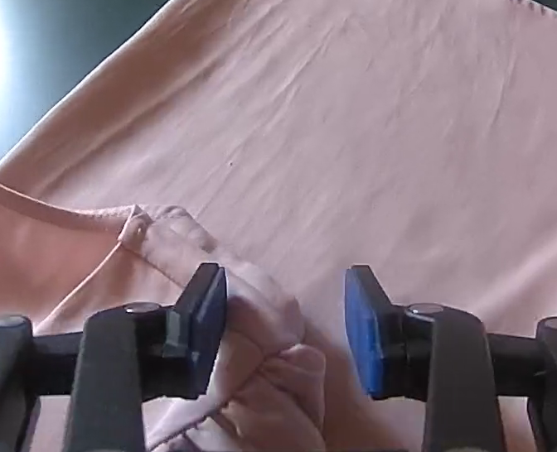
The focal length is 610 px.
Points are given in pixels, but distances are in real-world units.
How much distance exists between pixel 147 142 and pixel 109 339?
0.554ft

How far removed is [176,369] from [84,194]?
155mm

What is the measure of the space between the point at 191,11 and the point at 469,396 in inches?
10.15

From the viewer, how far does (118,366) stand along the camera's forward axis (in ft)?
0.264

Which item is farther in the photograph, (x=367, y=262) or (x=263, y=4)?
(x=263, y=4)

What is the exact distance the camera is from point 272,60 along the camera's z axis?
0.880 ft

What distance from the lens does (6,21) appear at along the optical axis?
0.333 metres

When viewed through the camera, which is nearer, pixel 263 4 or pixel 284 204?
pixel 284 204

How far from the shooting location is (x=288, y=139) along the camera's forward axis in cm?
23.7

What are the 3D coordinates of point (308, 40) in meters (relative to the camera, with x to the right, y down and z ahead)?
(0.014, -0.084, 0.274)

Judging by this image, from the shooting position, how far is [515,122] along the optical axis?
22.6 cm

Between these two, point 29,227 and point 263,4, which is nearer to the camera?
point 29,227

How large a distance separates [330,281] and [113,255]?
0.067 meters

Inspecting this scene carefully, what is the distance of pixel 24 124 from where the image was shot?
10.58 inches

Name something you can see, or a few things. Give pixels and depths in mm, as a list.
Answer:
- garment (365, 97): 246 mm

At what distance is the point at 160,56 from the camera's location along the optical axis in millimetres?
271

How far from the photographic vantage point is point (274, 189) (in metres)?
0.222

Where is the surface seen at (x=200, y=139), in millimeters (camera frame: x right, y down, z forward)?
(-31, -34, 243)
